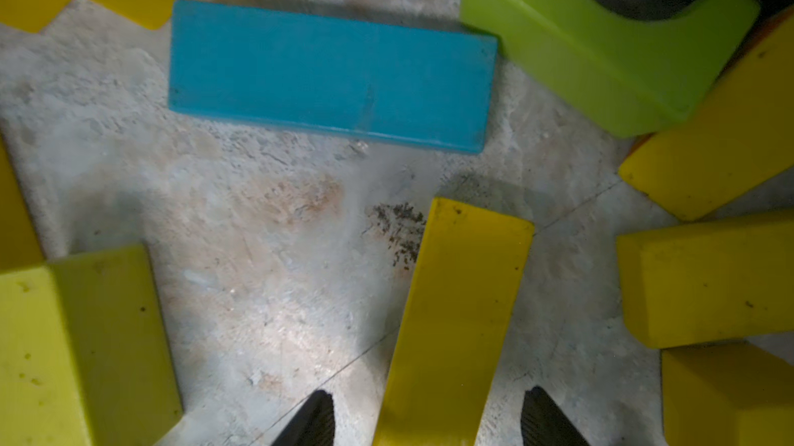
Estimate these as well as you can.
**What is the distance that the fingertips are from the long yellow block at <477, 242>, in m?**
0.046

